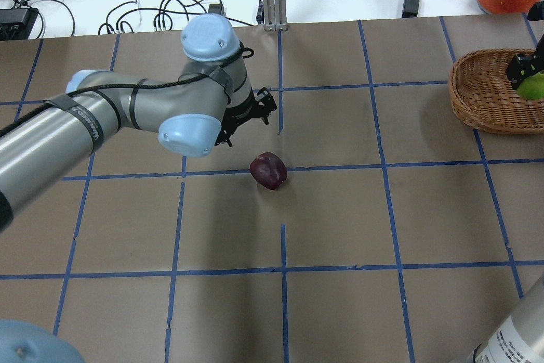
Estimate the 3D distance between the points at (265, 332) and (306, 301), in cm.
10.2
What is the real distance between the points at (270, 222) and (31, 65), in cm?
86.1
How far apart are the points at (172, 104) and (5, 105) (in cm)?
82.1
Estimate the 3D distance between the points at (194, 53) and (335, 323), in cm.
57.5
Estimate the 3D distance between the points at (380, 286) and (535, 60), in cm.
56.4
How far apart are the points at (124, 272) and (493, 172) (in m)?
0.876
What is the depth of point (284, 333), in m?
0.731
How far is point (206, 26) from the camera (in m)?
0.491
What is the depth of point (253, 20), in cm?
119.3
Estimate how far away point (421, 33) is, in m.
1.035
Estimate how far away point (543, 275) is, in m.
0.376
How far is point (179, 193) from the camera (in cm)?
87.1
